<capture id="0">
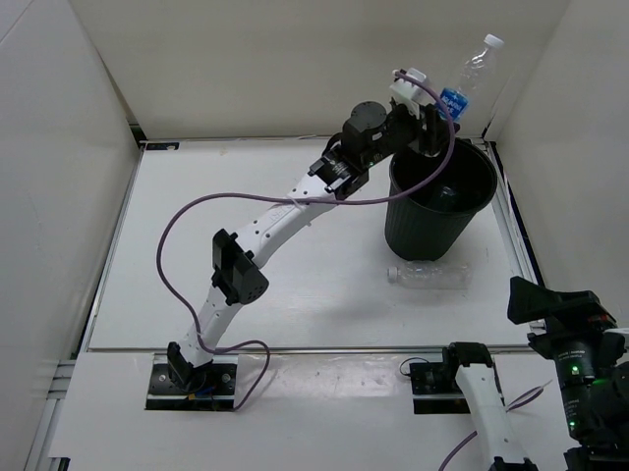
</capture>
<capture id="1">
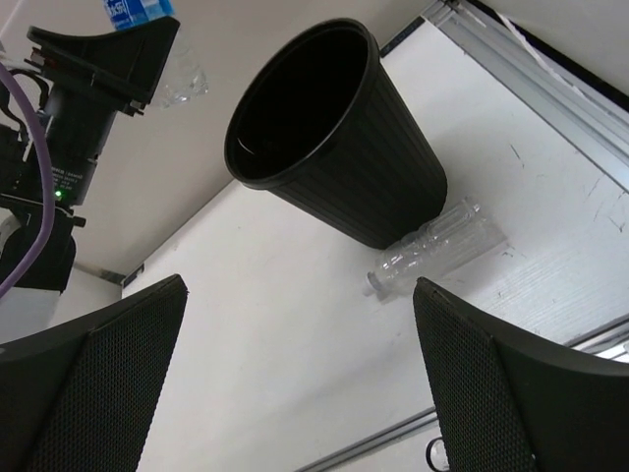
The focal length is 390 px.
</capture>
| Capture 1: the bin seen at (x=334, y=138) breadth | 21.3 centimetres |
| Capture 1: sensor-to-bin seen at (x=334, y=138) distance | 40.1 centimetres |
